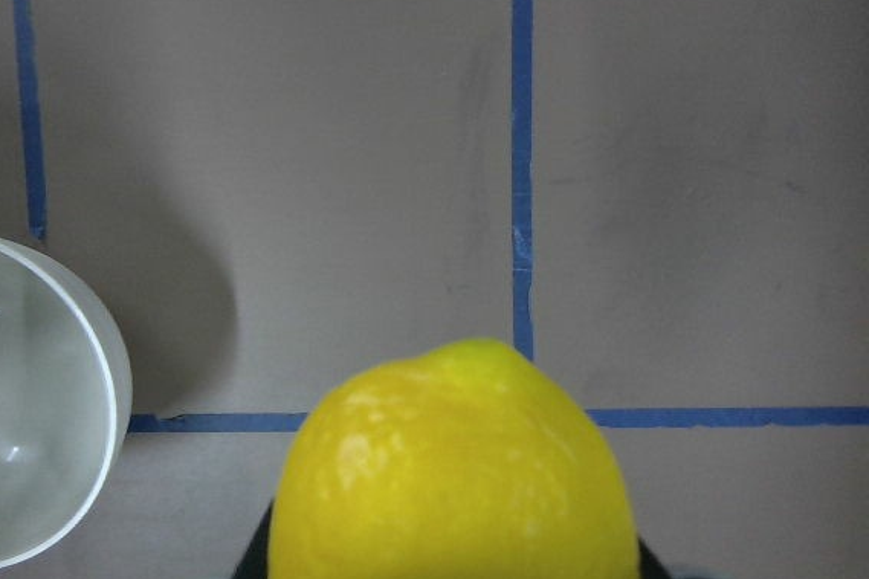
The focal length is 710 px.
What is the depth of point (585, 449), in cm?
13.7
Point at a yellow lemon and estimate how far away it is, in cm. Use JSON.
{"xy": [452, 498], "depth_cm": 12.0}
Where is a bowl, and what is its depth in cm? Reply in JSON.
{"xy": [11, 384], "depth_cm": 37.1}
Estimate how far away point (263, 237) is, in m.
0.356
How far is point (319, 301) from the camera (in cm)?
35.8
